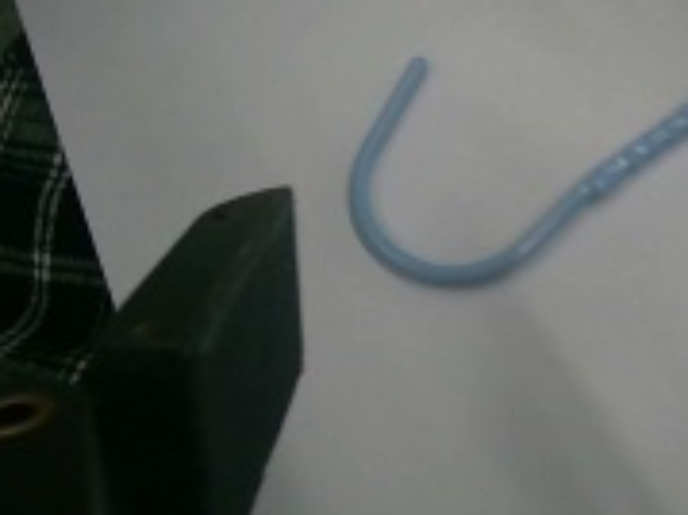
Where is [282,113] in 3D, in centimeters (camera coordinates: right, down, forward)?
(-1.5, -3.6, 21.0)

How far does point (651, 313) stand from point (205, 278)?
116 mm

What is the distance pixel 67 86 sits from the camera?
22.9 centimetres

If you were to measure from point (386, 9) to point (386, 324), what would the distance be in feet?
0.280

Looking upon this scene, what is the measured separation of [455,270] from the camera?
183 mm

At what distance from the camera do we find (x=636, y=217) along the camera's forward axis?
0.583ft

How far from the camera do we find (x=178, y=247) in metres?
0.091

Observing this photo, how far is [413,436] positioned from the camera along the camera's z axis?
0.565 feet

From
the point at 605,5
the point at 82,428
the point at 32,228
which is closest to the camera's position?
the point at 82,428

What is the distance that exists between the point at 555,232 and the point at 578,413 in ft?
0.131

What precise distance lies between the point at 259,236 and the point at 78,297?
22.4 cm

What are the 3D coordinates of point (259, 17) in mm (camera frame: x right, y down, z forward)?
(-22, -64, 224)

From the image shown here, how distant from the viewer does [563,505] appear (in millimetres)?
160

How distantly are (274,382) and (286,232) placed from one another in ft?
0.058

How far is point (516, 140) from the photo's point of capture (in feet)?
0.630

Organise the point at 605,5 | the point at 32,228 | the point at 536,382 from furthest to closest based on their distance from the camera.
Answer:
the point at 32,228, the point at 605,5, the point at 536,382

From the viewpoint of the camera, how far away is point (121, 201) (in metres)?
0.211

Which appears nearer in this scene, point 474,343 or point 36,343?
point 474,343

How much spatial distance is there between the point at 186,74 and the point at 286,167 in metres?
0.041

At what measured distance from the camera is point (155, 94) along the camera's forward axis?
0.727ft

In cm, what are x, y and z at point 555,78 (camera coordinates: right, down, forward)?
(5.1, -4.3, 19.6)

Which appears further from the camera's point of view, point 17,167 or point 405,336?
point 17,167

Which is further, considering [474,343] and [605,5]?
[605,5]
